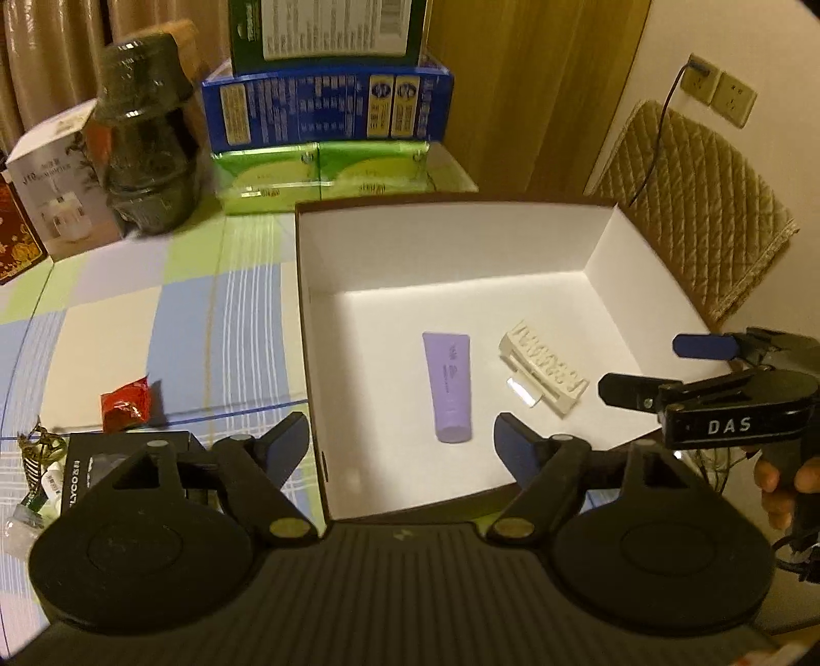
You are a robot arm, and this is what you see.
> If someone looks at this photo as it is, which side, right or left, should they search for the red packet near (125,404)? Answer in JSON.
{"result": "left"}
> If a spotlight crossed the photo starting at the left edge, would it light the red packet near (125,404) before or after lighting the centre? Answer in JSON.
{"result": "before"}
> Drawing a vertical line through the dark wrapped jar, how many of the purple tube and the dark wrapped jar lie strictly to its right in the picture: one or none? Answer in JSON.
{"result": "one"}
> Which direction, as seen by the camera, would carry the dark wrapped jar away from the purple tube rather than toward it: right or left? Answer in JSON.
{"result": "left"}
